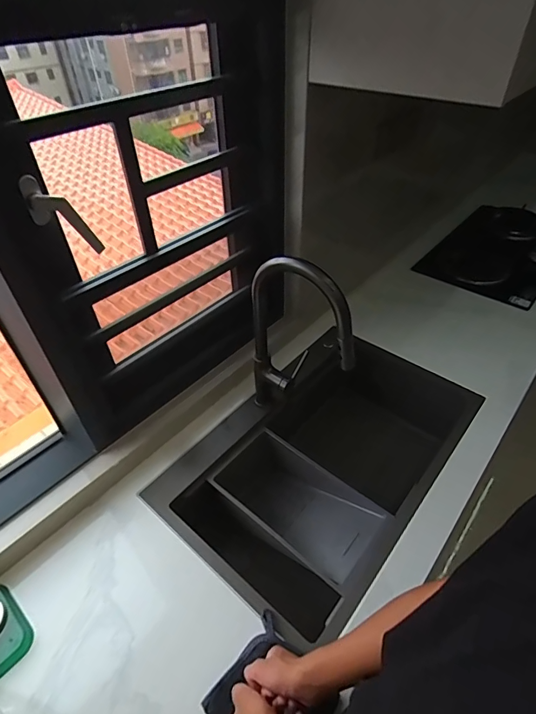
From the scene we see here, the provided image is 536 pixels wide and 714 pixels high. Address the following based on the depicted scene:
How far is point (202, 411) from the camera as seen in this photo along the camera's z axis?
1048mm

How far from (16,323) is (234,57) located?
1.982 feet

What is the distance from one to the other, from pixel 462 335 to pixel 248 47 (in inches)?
41.48

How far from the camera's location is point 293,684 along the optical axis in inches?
21.70

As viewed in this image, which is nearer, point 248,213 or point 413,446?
point 248,213

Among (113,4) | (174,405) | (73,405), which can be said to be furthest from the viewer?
(174,405)

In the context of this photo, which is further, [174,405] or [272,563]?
[174,405]

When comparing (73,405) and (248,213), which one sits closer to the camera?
(73,405)

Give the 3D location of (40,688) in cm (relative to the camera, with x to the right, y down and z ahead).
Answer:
(-35.7, 52.1, 64.0)

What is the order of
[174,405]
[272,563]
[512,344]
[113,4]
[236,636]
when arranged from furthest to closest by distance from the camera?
[512,344]
[174,405]
[272,563]
[236,636]
[113,4]

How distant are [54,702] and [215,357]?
0.703 metres

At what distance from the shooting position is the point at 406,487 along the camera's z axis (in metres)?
1.156

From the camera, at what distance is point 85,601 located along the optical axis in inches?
28.76

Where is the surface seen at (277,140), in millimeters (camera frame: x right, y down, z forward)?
(20, -455, 855)

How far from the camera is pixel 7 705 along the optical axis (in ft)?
2.044

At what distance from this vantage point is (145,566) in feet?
2.522

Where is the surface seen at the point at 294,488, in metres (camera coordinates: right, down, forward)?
(0.063, 0.316, 0.978)

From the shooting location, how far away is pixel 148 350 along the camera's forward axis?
935mm

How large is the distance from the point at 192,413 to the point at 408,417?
0.698 metres

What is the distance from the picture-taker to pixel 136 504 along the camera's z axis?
851 mm

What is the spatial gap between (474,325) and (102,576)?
1251 millimetres

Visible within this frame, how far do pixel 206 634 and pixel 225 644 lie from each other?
1.38 inches

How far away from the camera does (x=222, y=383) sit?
3.503ft
